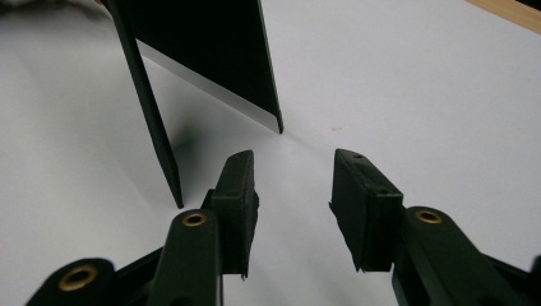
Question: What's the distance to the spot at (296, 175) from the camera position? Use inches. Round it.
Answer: About 8 inches

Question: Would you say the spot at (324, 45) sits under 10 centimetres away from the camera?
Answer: No

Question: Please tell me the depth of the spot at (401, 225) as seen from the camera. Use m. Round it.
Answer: About 0.07 metres

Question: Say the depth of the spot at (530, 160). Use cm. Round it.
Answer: About 21 centimetres

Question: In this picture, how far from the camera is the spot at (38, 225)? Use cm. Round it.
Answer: About 17 centimetres

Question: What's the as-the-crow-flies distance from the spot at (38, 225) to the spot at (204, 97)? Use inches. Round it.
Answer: About 6 inches

